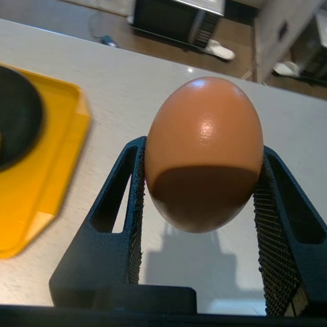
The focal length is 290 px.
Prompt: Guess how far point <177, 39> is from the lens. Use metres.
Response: 1.737 m.

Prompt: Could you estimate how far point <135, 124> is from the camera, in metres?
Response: 0.507 m.

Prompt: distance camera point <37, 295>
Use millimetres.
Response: 374 mm.

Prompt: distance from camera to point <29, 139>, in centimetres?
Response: 42.2 cm.

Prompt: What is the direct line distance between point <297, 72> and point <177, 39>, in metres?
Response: 0.770 m.

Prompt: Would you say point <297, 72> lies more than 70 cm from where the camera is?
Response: Yes.

